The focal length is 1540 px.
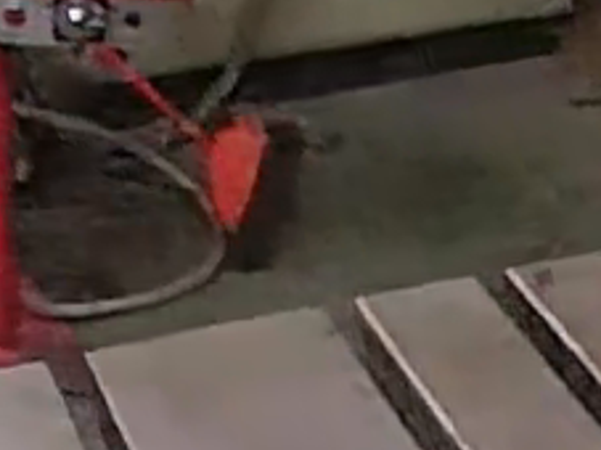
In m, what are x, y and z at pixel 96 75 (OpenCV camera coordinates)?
(-0.301, -0.222, 2.278)

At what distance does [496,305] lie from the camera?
914 millimetres

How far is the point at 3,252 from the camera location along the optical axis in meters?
2.284

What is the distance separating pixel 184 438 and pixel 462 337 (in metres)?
0.188

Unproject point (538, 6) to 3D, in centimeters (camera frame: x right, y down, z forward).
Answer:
(35.7, -33.0, 240.8)

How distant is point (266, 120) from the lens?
2441 mm

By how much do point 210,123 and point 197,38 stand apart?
0.753 ft

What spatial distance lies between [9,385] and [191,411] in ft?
0.325

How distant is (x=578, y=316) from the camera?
909mm

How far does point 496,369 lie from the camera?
35.02 inches

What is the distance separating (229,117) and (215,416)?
1650 mm

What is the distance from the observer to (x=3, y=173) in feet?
7.532

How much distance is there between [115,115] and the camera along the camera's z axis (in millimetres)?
2313

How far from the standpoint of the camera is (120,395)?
0.817 m

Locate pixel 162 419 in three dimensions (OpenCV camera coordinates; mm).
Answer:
(-73, 103, 815)

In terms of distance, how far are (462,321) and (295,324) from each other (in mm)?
100

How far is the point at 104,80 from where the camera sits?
7.493ft
